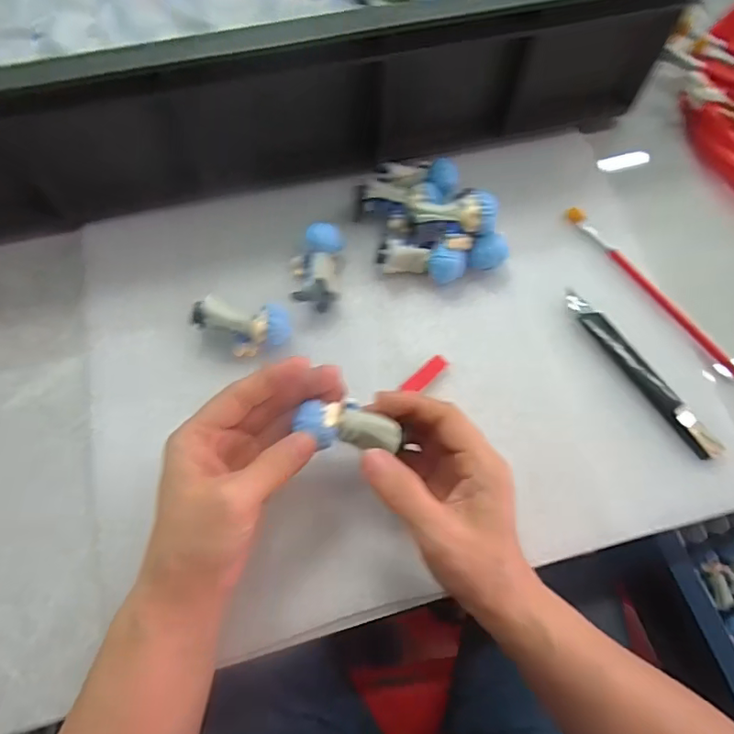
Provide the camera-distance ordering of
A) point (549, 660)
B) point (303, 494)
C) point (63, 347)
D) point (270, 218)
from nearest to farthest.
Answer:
point (549, 660) → point (303, 494) → point (63, 347) → point (270, 218)

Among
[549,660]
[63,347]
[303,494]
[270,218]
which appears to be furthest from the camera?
[270,218]

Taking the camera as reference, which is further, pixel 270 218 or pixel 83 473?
pixel 270 218

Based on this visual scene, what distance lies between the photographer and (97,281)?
1.220 feet

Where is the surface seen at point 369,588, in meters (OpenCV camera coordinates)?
(0.001, 0.129, 0.307)

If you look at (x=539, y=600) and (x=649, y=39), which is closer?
(x=539, y=600)

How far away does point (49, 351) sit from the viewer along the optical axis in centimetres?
35.8

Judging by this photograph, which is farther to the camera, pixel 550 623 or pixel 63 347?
pixel 63 347

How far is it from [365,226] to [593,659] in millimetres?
310

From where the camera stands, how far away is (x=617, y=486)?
1.095 ft

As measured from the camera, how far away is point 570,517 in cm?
32.5

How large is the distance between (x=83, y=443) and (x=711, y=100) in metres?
0.549

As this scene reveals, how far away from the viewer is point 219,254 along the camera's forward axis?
1.260ft

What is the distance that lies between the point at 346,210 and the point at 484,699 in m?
0.431

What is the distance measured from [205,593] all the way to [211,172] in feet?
0.926

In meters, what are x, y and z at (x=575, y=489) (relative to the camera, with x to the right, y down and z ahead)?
(0.132, 0.078, 0.333)

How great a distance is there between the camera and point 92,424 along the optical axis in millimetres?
331

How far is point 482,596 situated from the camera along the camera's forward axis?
258mm

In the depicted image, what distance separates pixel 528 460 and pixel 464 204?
0.177 m

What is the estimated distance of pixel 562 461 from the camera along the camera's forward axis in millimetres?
340

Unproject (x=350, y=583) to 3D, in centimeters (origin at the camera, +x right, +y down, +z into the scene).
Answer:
(-1.0, 12.7, 30.7)

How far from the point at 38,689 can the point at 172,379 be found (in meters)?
0.186

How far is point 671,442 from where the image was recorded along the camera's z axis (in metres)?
0.342
